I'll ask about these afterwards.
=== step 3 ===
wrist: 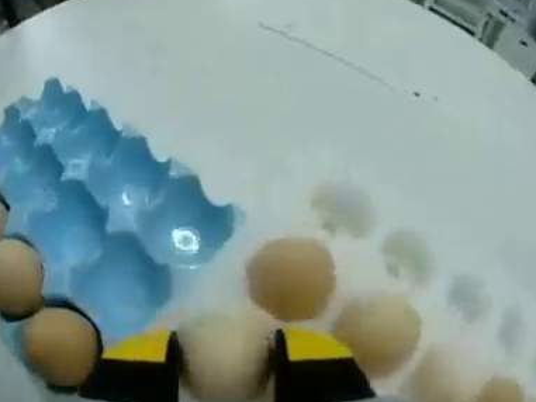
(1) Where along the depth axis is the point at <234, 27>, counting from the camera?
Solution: Maybe 13.9 inches.
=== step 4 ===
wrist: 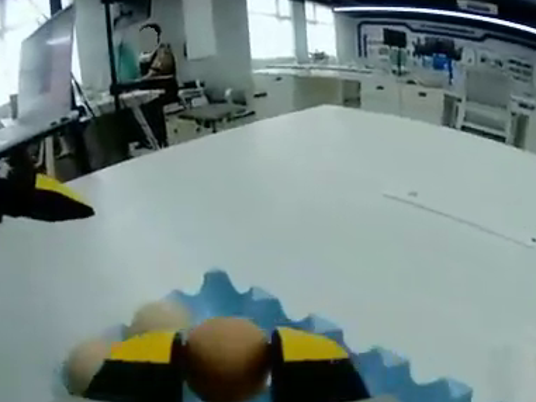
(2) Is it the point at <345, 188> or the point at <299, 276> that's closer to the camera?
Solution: The point at <299, 276> is nearer.
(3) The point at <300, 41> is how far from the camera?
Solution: Its depth is about 214.3 inches.
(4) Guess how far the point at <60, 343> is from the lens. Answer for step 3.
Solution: 3.6 inches.
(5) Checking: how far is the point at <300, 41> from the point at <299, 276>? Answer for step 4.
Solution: Looks like 244.4 inches.
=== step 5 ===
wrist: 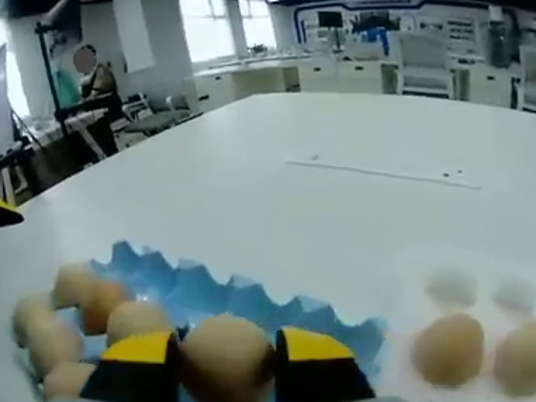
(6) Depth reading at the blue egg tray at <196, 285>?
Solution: 8.1 inches or so.
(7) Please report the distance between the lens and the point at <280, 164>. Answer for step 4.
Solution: Roughly 20.1 inches from the viewpoint.
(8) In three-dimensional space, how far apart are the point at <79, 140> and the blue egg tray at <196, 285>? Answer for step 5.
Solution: Around 82.9 inches, point to point.
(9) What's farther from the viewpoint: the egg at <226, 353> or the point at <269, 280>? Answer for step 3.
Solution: The point at <269, 280> is farther.
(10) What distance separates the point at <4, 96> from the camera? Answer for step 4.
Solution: About 97.0 inches from the camera.
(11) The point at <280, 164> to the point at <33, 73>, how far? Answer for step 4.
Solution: Estimated: 25.1 inches.
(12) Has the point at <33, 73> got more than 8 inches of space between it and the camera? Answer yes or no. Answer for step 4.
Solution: yes
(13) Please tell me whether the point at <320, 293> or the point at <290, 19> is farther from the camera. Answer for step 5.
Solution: The point at <290, 19> is further away.
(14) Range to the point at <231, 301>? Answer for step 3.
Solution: Roughly 5.1 inches from the viewpoint.
